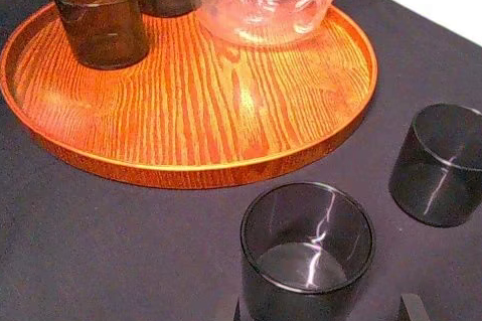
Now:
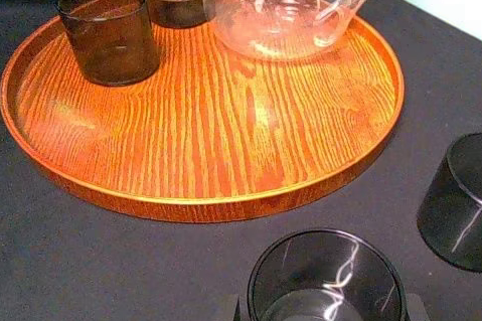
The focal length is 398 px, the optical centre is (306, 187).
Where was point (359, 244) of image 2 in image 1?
[335, 193]
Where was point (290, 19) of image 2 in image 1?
[271, 9]
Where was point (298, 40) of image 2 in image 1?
[279, 28]
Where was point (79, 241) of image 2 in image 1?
[82, 205]
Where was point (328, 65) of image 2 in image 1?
[308, 51]
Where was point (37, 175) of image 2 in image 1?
[38, 149]
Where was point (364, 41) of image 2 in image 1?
[341, 30]
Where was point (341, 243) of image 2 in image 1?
[319, 195]
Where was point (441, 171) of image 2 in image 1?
[409, 139]
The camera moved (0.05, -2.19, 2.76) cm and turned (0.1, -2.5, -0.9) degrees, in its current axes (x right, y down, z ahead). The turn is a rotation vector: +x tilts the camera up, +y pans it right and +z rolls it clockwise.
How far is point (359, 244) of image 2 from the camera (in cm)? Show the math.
Match in image 1: (335, 193)
Lens distortion: small
Corrected for the turn = (335, 193) rotated by (-0.1, 2.5, 0.9) degrees = (352, 194)
Disparity in y = 194 - 244 = -50 px
Pixels from centre = 194 - 187 = 7 px
Depth = (focal length · move down - pixels from centre · move ahead) / disparity = (398 · (-2.19) - 7 · 2.76) / (-50) = (-871.62 - 19.32) / (-50) = -890.94 / (-50) = 17.8 cm
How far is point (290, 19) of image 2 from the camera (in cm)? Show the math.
Match in image 1: (271, 9)
Lens distortion: small
Corrected for the turn = (271, 9) rotated by (-0.1, 2.5, 0.9) degrees = (291, 10)
Disparity in y = 10 - 19 = -9 px, too small to triangulate
Depth ≈ 33.4 cm
